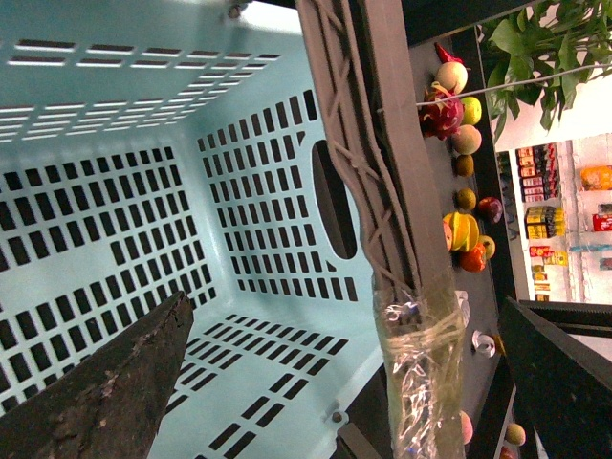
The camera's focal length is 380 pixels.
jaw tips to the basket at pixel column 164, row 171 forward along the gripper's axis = 28.8 cm
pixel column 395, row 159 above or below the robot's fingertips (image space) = above
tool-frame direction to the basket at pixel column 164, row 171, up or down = down
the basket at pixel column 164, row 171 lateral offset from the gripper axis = 15.3 cm left
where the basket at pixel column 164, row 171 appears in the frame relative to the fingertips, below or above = above
